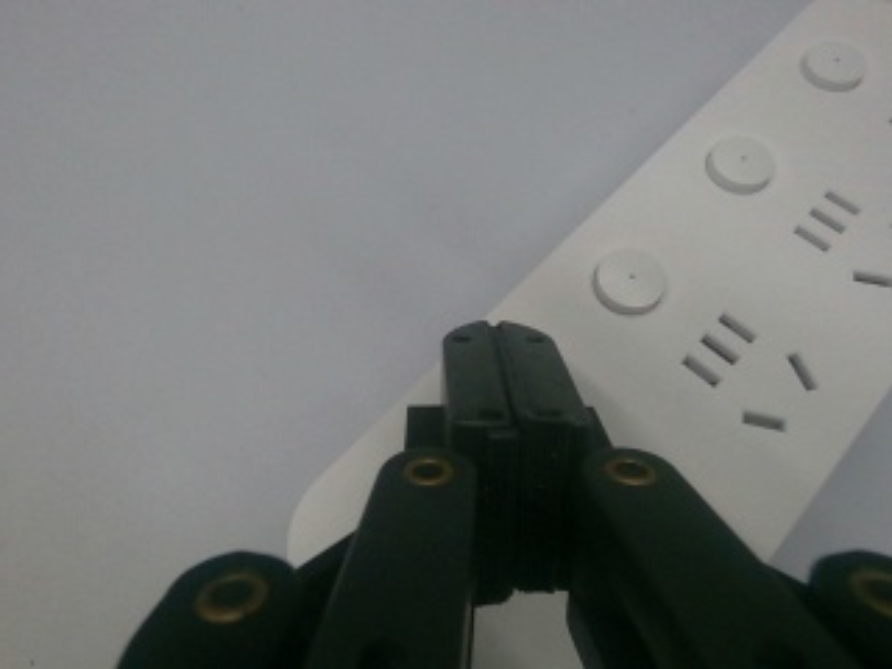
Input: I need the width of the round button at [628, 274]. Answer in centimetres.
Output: Maybe 1.4 cm.
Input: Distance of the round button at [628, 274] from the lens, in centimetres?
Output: It's 12.5 cm away.
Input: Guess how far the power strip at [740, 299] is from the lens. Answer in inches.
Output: The power strip at [740, 299] sits about 4.8 in away.
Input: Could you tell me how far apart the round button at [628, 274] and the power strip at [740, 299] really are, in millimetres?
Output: About 23 mm.
